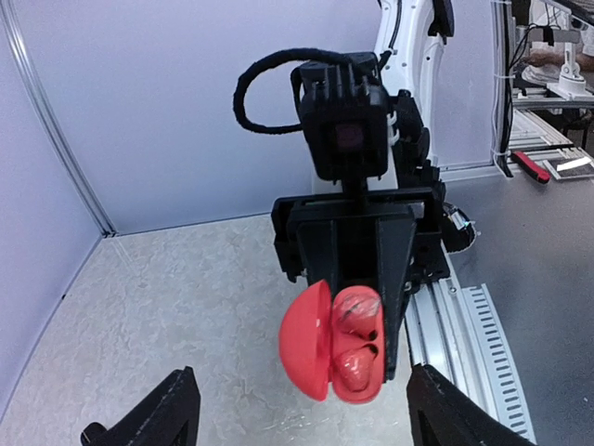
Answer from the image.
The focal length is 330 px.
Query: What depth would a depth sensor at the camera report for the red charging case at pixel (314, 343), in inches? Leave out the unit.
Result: 4.1
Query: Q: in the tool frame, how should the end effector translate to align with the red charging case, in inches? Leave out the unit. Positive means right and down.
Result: (0.2, -0.2)
